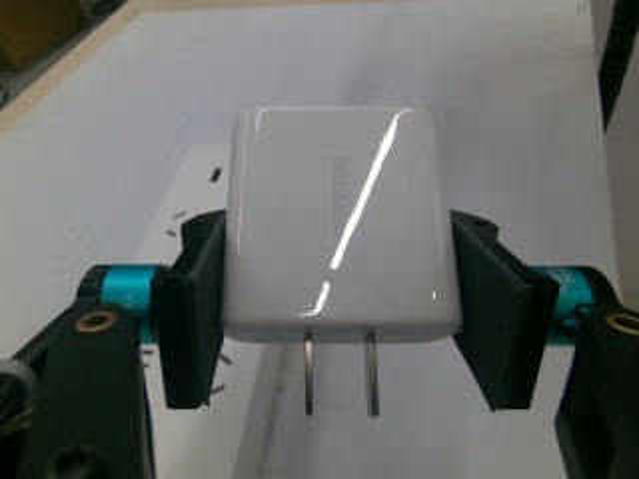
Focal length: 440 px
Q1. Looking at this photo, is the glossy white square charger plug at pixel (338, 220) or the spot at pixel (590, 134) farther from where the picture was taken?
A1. That's the spot at pixel (590, 134).

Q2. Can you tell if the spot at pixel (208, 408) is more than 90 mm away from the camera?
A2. yes

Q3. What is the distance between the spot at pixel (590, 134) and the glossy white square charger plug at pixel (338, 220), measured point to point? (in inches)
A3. 10.6 in or so.

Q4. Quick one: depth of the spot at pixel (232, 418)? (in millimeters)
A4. Roughly 173 mm from the viewpoint.

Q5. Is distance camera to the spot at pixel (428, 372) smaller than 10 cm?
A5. no

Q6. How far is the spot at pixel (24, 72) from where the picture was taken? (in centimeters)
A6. I'd say 212.5 cm.

